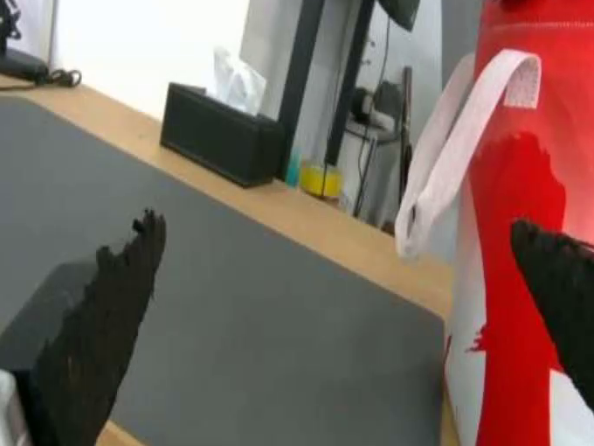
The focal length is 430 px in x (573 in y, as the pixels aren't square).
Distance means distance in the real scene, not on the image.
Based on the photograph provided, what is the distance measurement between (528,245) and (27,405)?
126 mm

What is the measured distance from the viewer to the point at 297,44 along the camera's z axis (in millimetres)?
1048

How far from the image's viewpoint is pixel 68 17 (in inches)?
43.42

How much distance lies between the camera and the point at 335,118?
152.5 centimetres

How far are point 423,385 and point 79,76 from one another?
1.034 meters

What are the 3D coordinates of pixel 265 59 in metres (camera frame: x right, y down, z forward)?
(-0.075, -0.307, 1.058)

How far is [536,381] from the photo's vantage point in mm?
252

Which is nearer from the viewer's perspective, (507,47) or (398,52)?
(507,47)

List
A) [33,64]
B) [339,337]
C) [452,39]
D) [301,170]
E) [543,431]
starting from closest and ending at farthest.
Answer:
[543,431] < [339,337] < [33,64] < [301,170] < [452,39]

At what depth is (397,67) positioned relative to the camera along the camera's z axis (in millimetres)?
2830

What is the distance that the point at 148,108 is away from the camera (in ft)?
3.435

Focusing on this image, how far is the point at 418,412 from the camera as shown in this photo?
42.1 centimetres

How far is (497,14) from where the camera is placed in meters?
0.299

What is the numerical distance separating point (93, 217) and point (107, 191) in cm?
8.2

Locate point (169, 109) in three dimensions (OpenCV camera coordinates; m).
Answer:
(-0.264, -0.177, 0.884)

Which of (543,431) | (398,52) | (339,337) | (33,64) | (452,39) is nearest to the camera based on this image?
(543,431)

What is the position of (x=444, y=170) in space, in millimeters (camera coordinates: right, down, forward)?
(99, -27, 279)

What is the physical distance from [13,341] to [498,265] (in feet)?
0.871

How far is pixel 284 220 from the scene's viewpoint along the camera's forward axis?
0.733 metres

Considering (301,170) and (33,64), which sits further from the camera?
(301,170)

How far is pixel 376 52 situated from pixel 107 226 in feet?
8.631

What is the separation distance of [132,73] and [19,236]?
688 millimetres
